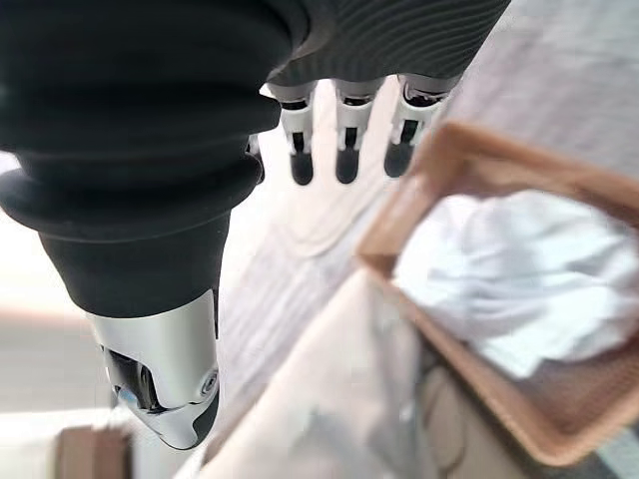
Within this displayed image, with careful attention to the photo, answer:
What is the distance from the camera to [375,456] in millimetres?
328

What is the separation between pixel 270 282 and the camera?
3.541 ft

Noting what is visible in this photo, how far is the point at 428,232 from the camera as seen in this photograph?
41.9 cm

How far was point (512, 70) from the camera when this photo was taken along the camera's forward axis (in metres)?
0.634

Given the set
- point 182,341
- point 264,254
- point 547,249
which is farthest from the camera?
point 264,254

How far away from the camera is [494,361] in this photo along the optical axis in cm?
40.2

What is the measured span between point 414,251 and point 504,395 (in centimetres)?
19.8

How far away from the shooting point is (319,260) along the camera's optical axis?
0.909m

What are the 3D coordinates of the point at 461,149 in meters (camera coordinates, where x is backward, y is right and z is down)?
(-0.498, 0.243, -0.167)

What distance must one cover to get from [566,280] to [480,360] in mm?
139

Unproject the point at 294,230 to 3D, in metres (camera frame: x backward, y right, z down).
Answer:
(-1.037, -0.047, -0.081)

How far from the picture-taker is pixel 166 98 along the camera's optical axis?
0.149 feet

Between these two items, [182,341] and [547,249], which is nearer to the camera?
[182,341]

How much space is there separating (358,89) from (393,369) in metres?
0.369

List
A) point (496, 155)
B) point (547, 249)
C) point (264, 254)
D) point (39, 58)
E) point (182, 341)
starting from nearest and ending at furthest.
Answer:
1. point (39, 58)
2. point (182, 341)
3. point (547, 249)
4. point (496, 155)
5. point (264, 254)

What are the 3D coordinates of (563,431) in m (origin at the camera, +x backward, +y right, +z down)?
(-0.334, 0.274, 0.191)

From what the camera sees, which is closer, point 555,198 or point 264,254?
point 555,198

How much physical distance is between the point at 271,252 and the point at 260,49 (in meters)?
1.066

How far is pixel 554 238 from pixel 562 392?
18.5 cm

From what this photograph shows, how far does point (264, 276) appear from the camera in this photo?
1117 mm

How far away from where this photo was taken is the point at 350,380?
383 millimetres

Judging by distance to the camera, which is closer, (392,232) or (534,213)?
(534,213)

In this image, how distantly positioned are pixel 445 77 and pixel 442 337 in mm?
372
